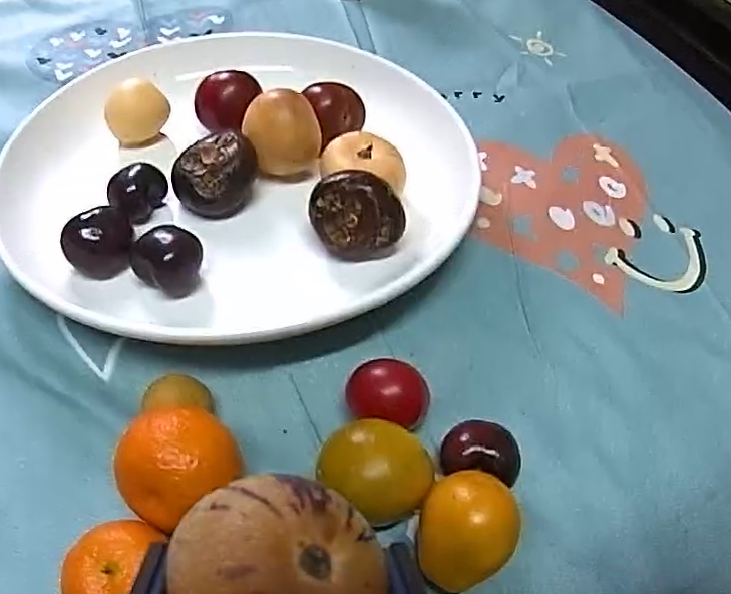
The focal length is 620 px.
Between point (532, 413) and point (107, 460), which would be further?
point (532, 413)

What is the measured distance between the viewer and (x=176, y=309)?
0.866 feet

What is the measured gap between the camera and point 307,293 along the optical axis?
278mm

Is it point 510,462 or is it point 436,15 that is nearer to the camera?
point 510,462

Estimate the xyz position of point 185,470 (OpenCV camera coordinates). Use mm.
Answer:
(-59, 56, 189)

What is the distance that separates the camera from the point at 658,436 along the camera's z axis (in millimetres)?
259

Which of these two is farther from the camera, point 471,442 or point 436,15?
point 436,15

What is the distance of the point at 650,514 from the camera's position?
23.4cm

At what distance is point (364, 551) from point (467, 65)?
40.9 cm

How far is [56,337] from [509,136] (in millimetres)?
292

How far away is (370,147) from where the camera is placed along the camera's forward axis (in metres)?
0.31

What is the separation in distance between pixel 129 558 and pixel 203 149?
8.01 inches

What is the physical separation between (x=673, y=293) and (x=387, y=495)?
0.706ft

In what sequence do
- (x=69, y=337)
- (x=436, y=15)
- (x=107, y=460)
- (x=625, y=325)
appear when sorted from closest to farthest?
(x=107, y=460), (x=69, y=337), (x=625, y=325), (x=436, y=15)

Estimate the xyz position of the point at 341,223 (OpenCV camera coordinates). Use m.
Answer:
(-0.010, -0.033, 0.276)

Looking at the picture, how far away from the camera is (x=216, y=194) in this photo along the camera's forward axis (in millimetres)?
292

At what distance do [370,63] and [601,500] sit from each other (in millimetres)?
283

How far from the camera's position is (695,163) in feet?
1.29

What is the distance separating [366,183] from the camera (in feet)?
0.90

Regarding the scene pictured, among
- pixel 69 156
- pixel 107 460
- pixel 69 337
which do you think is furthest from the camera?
pixel 69 156

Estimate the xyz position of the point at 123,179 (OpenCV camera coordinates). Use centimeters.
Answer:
(-11.7, -6.2, 28.7)

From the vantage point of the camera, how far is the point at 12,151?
0.29 m

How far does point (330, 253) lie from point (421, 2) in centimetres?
33.2
